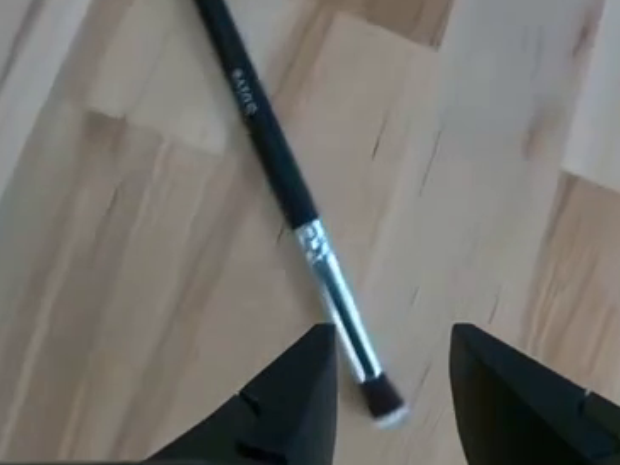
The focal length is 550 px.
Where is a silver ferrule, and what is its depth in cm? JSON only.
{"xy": [311, 235], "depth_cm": 13.8}
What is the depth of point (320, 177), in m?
0.142
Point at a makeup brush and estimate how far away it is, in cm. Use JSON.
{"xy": [386, 408], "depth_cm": 13.6}
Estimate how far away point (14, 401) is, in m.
0.122
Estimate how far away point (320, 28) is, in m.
0.147
